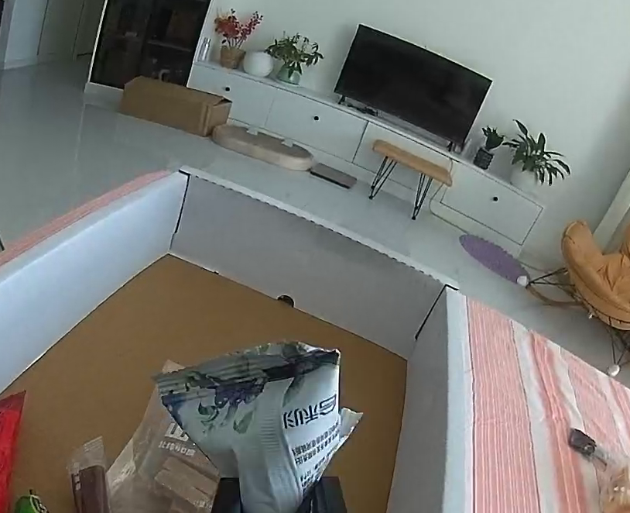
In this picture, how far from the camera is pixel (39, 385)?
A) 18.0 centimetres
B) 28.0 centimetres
B) 28.0 centimetres
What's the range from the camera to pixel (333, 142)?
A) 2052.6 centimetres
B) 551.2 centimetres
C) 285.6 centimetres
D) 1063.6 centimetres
C) 285.6 centimetres
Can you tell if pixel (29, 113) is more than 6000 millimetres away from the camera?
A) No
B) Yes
A) No
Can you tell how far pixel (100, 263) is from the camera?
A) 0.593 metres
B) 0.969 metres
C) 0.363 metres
C) 0.363 metres
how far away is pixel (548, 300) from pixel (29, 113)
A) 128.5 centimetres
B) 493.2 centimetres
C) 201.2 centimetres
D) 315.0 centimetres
D) 315.0 centimetres
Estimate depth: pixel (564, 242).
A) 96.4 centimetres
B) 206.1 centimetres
B) 206.1 centimetres
